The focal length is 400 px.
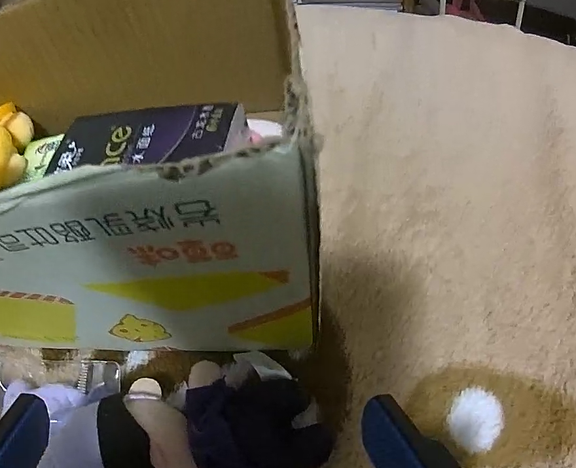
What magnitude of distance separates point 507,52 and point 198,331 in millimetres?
314

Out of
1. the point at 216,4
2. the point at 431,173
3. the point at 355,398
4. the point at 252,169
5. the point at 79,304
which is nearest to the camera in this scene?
the point at 252,169

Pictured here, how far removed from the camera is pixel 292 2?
0.10 m

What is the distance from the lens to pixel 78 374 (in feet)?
0.51

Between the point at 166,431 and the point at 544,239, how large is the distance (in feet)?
0.63

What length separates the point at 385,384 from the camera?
0.491 feet

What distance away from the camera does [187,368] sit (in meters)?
0.16

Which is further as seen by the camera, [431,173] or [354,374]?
[431,173]

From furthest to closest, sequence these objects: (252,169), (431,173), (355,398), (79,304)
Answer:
(431,173), (355,398), (79,304), (252,169)

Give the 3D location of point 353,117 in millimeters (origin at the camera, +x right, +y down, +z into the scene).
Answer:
(40, -68, 229)

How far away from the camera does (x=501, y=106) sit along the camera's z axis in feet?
0.75

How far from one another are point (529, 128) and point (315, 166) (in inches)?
8.50

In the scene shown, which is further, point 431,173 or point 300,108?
point 431,173

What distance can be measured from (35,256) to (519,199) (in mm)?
215

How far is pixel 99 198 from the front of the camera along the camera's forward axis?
0.228ft

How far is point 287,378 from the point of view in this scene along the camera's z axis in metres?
0.14

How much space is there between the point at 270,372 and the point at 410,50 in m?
0.25

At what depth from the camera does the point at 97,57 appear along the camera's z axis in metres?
0.18

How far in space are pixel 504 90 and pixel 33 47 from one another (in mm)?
292

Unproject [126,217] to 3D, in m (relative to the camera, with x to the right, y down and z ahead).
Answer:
(-0.032, -0.004, 0.076)

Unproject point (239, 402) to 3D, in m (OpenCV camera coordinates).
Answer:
(-0.015, 0.057, 0.128)

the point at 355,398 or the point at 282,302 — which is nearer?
the point at 282,302

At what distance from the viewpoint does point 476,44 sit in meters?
0.28
